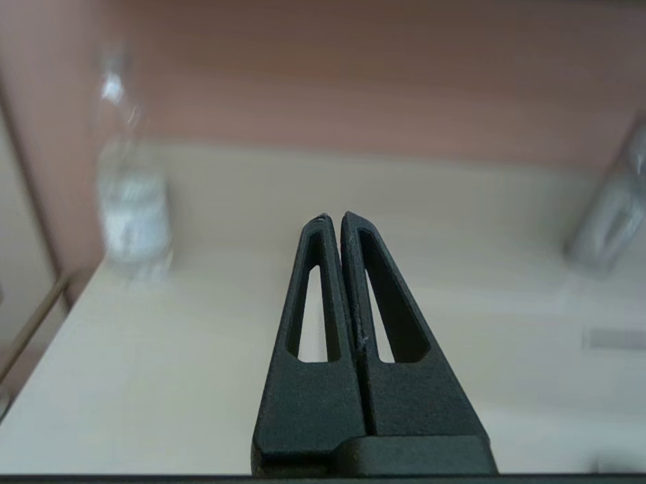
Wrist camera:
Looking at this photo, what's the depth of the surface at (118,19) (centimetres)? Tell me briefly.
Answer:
Seen from the camera, the surface at (118,19) lies at a depth of 41.0 cm.
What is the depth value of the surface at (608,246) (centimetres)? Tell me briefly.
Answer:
The estimated depth of the surface at (608,246) from the camera is 43.9 cm.
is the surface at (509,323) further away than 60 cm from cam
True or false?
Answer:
false
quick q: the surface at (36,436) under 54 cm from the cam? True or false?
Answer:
true
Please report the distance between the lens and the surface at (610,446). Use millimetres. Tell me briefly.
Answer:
The distance from the camera to the surface at (610,446) is 441 mm.
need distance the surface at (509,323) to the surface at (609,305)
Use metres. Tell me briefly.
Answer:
Between the surface at (509,323) and the surface at (609,305), the distance is 0.090 m.
